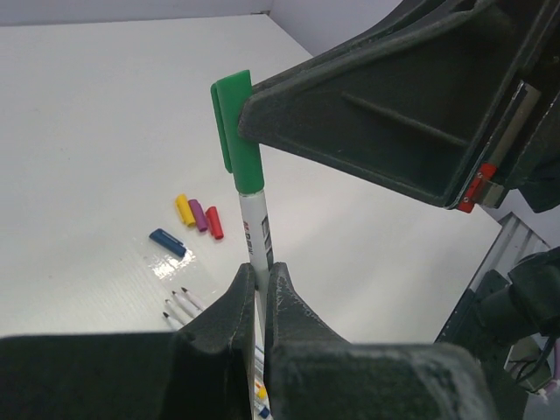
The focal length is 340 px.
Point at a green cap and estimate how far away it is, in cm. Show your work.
Position in the image: (230, 92)
Opposite edges: (229, 76), (247, 194)
Span in the image = sqrt((247 - 229)^2 + (194 - 76)^2) = 119 px
True span ≈ 4.0 cm
Depth = focal length * true span / span in the image = 340 * 4.0 / 119 = 11.4 cm
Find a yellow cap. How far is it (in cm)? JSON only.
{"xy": [181, 203], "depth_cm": 40.0}
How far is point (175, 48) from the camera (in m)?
0.594
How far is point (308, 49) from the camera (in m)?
0.821
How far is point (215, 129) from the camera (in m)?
0.508
